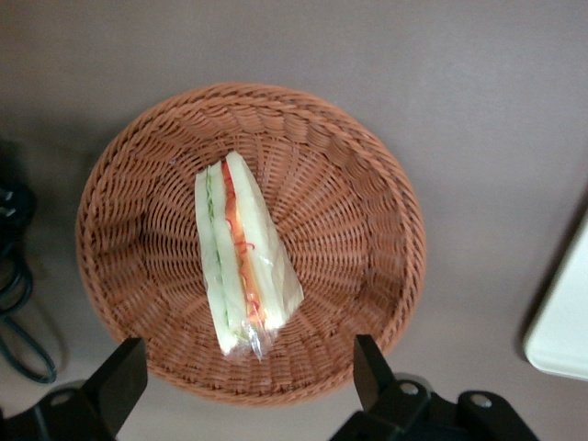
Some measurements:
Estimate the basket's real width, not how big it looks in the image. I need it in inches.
11.3 inches.
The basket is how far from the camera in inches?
11.7 inches.
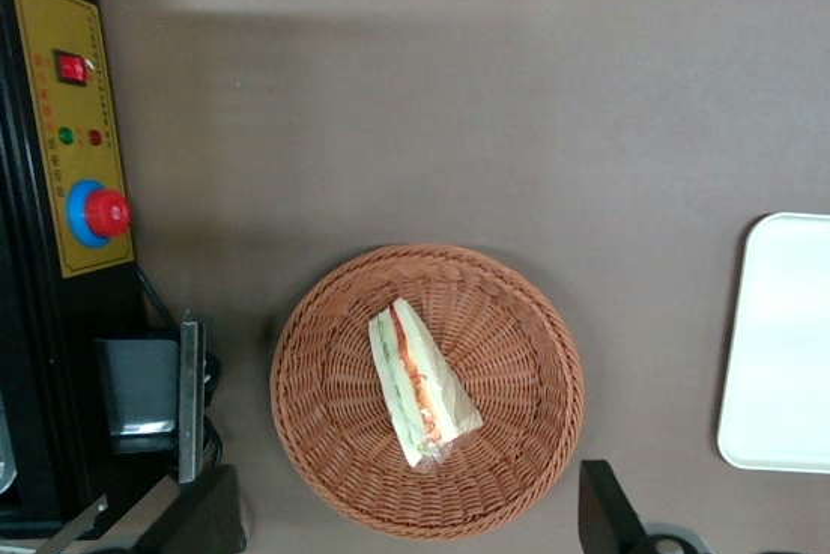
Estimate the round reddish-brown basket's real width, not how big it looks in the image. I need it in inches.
11.5 inches.
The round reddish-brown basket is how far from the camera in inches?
22.7 inches.
